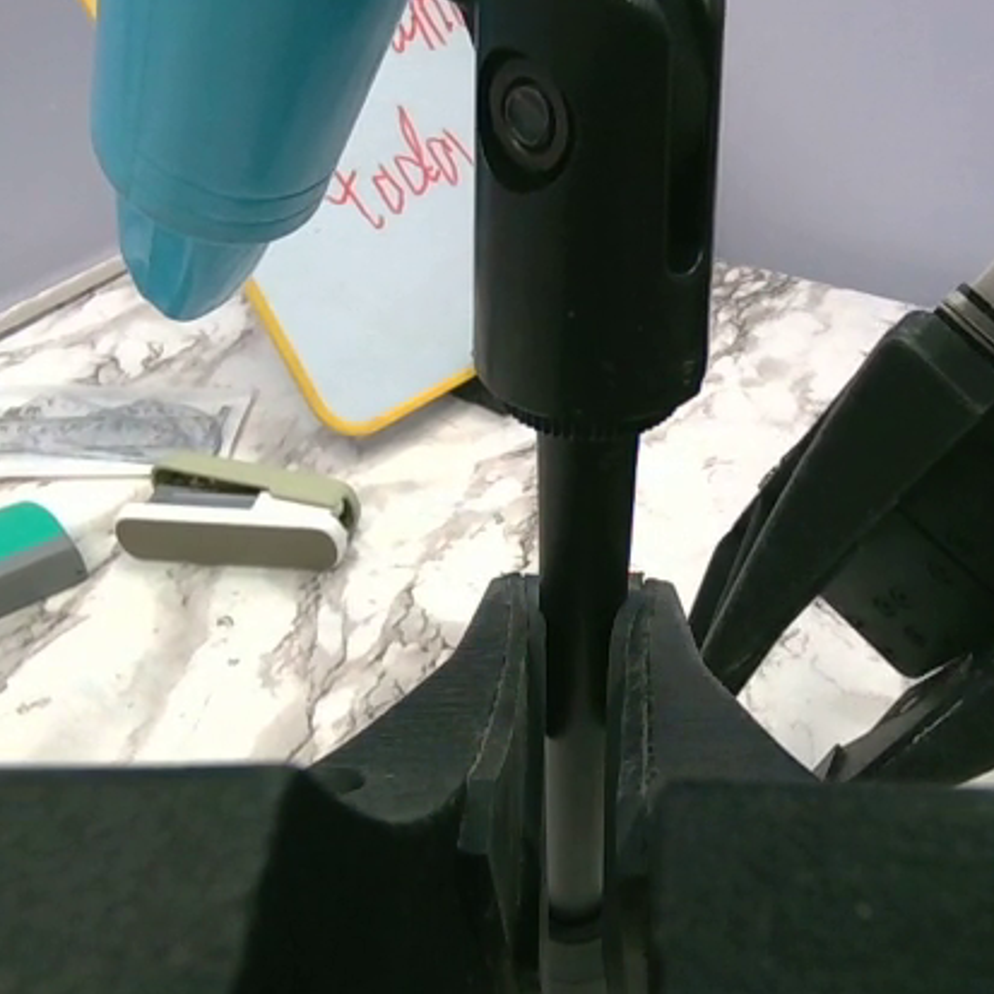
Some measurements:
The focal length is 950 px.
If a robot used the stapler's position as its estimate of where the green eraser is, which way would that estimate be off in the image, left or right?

right

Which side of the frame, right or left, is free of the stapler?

right

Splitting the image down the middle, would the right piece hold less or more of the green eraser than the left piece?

less

